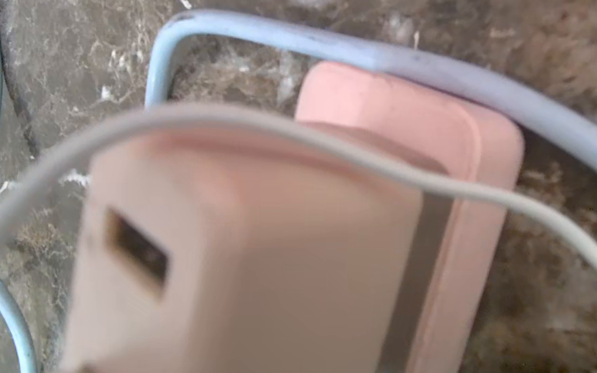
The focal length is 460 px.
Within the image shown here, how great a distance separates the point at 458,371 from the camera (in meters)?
0.103

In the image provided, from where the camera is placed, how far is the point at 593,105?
3.13 inches

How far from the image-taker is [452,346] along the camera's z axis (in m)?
0.094

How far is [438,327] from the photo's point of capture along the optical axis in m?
0.085

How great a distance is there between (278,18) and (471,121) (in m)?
0.086

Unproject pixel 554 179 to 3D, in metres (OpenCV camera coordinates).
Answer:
(0.053, -0.001, 0.087)

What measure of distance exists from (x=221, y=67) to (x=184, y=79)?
23mm

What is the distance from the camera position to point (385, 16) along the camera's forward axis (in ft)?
0.377

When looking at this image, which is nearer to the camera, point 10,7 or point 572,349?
point 572,349

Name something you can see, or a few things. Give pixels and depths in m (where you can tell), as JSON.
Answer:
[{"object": "pink USB charger", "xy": [238, 286]}, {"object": "strip", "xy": [469, 243], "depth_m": 0.084}]

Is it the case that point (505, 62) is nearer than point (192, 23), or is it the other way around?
point (505, 62)

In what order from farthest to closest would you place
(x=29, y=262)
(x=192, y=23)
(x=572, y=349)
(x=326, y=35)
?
(x=29, y=262) → (x=192, y=23) → (x=326, y=35) → (x=572, y=349)

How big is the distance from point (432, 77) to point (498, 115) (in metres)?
0.022

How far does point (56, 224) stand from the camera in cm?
28.1

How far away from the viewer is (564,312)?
0.088 meters

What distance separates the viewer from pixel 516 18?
0.294 ft

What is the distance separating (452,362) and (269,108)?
0.090 metres

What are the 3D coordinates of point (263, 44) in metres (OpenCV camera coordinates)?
(-0.010, -0.042, 0.151)
